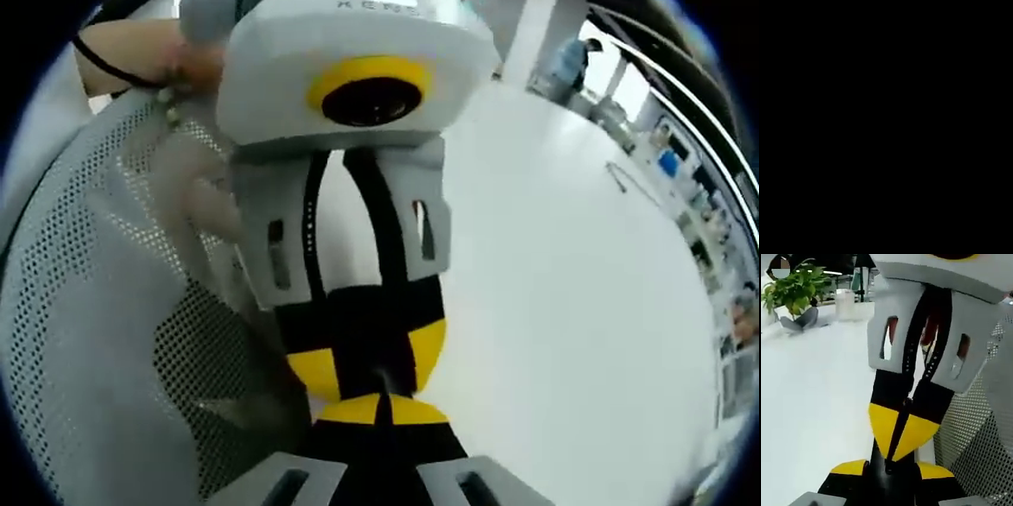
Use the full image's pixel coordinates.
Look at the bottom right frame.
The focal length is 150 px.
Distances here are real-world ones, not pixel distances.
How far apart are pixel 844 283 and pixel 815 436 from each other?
6619mm

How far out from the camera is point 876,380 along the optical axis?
105 millimetres

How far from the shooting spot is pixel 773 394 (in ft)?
0.675

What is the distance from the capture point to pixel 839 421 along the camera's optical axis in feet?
0.552

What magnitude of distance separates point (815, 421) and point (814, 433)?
0.020m

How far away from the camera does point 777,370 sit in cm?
27.2

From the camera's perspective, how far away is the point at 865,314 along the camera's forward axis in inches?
30.19

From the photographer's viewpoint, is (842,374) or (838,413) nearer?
(838,413)

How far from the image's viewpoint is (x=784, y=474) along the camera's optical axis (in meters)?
0.104

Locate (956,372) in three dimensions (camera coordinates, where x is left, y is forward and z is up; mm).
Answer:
(-44, 88, 5)

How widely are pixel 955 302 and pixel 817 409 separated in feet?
0.634

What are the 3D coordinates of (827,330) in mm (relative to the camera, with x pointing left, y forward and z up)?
(221, 504, 185)

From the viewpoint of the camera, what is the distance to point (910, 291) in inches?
3.18

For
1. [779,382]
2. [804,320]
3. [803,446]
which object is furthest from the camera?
[804,320]

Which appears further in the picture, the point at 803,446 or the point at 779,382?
the point at 779,382

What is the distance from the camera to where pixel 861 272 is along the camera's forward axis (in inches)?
55.31

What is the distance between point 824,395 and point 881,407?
135mm
